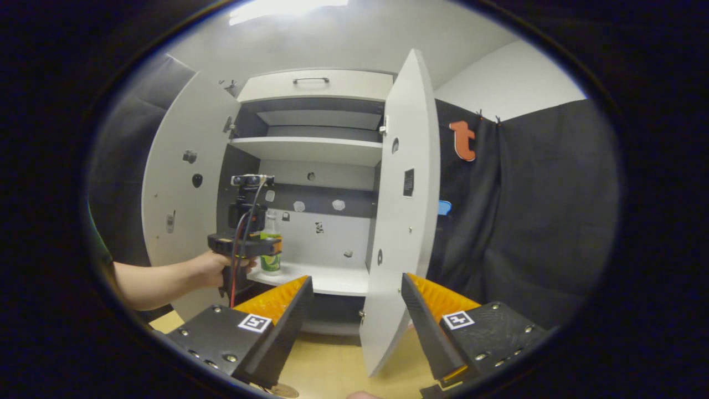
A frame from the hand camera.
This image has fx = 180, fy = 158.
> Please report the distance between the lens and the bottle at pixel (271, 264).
484 millimeters
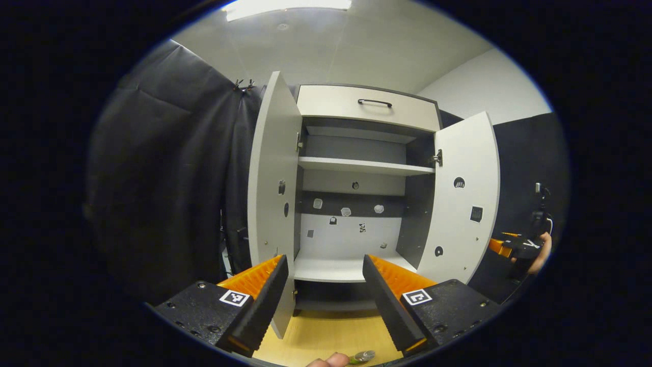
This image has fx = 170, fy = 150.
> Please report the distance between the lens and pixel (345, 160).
484 millimeters
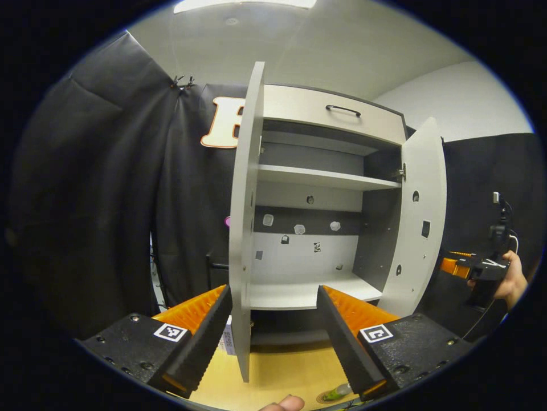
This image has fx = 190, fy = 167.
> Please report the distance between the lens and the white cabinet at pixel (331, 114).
452 millimeters
